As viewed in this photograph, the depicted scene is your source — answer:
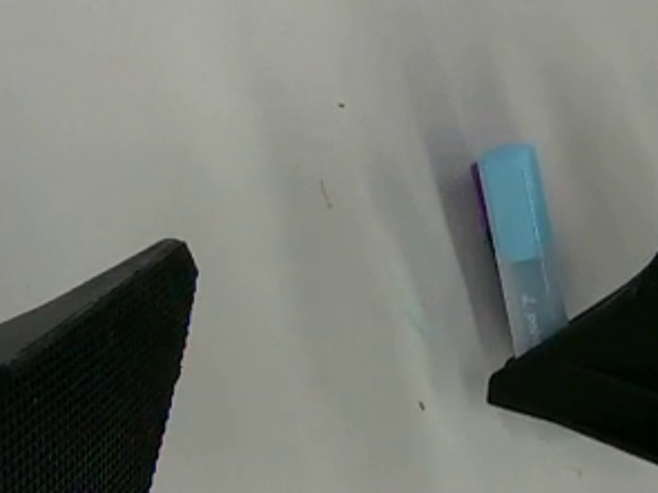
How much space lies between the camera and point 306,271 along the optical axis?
14.52 inches

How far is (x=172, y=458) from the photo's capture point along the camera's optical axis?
12.93 inches

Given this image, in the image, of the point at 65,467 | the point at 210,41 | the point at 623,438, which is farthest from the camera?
the point at 210,41

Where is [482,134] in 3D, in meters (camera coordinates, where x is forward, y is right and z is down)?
(0.426, 0.076, -0.055)

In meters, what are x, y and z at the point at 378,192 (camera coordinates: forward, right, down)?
(0.392, 0.023, -0.024)

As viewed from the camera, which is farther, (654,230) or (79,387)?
(654,230)

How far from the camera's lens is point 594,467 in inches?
15.50

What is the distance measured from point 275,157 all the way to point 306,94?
1.41 inches

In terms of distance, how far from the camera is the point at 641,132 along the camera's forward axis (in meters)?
0.470

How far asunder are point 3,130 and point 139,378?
0.233 m

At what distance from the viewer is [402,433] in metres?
0.364

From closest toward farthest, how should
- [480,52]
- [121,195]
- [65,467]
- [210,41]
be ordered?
[65,467]
[121,195]
[210,41]
[480,52]

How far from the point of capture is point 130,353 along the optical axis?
130mm

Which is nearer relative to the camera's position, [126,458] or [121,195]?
[126,458]

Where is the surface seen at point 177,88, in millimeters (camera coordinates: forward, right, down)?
(369, -62, -66)

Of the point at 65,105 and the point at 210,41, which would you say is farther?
the point at 210,41

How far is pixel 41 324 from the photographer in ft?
0.371

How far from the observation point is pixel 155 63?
36.9 centimetres

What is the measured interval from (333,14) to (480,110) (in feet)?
0.286

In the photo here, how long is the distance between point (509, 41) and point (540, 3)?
1.57 inches

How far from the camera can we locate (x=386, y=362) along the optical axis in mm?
370

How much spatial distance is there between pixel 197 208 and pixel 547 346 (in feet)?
0.483

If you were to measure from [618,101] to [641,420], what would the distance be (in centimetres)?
21.8
